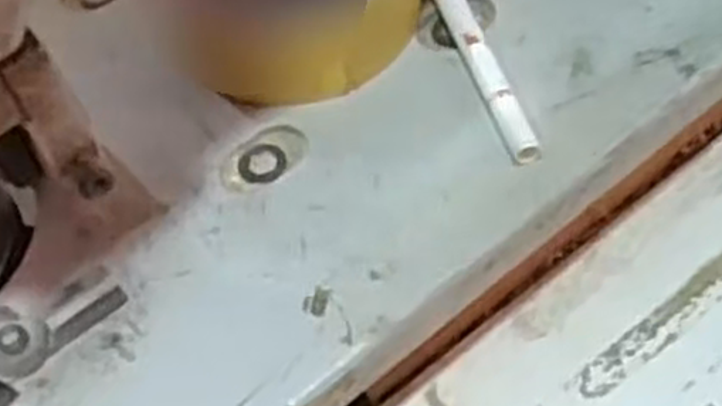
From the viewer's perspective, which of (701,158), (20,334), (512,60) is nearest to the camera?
(20,334)

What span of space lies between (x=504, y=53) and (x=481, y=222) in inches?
2.39

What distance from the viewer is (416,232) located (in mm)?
300

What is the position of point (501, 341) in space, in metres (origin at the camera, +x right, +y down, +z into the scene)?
(0.044, 0.043, 0.336)

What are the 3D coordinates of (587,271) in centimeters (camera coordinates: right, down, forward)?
(7.3, 2.2, 34.6)

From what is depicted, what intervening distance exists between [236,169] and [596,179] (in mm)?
106

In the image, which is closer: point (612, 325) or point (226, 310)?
point (226, 310)

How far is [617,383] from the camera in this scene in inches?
12.70

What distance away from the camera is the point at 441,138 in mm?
315

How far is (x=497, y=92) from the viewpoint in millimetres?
314

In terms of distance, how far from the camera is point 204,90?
0.354 m

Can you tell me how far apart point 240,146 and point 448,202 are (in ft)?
0.219

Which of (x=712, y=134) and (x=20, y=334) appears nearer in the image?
(x=20, y=334)

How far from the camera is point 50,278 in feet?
1.008

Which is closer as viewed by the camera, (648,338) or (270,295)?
(270,295)

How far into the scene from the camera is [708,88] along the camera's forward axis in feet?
1.048

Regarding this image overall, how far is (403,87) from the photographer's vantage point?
1.077ft

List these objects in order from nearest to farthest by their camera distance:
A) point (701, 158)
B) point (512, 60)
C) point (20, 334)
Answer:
point (20, 334)
point (512, 60)
point (701, 158)

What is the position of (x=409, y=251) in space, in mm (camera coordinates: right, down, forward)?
(13, 13, 297)

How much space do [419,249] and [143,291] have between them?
0.077 m

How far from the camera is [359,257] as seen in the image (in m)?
0.298

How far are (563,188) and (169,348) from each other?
0.381ft

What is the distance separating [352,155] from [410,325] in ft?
0.182
